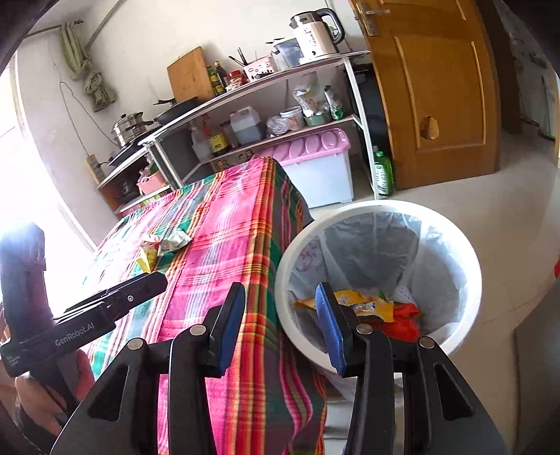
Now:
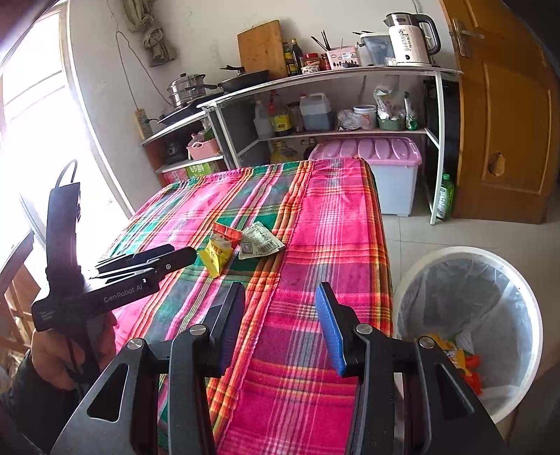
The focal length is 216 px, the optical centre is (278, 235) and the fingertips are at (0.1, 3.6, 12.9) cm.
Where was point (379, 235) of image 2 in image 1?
[263, 212]
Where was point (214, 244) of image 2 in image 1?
[144, 250]
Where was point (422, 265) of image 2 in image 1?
[311, 228]
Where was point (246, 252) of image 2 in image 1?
[165, 250]
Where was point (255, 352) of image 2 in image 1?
[165, 315]
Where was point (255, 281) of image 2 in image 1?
[171, 268]
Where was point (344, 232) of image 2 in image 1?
[234, 217]
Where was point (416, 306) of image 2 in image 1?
[329, 269]
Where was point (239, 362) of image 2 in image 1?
[156, 324]
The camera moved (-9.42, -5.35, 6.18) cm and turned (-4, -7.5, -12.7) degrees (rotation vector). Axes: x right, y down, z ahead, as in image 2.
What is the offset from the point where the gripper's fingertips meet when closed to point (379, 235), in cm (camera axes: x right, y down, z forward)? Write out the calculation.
Match in image 1: (263, 212)
Lens distortion: too large to triangulate
Depth by eye ~ 24.1 cm
Right of the camera ~ 12.2 cm
Down from the camera ~ 0.0 cm
From the fingertips = (right, down, depth) - fingertips = (12.2, 0.0, 24.1) - (0.1, 3.6, 12.9) = (12.1, -3.6, 11.2) cm
Between the fingers? no
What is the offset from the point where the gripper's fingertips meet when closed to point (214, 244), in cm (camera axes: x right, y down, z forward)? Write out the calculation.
Match in image 1: (144, 250)
Lens distortion: too large to triangulate
Depth by eye ~ 25.9 cm
Right of the camera ~ -8.0 cm
Down from the camera ~ 1.1 cm
From the fingertips = (right, down, depth) - fingertips = (-8.0, 1.1, 25.9) - (0.1, 3.6, 12.9) = (-8.1, -2.5, 13.0) cm
Between the fingers? no
